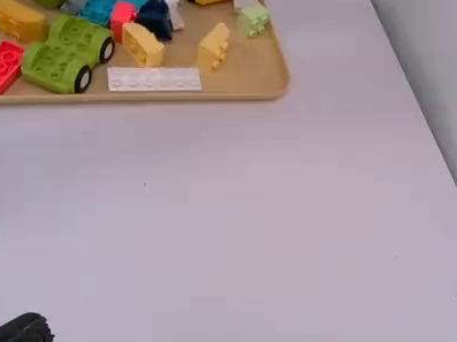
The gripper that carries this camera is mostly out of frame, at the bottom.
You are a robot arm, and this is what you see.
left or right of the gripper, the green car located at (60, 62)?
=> left
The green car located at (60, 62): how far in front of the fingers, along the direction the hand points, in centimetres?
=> around 36.8 centimetres
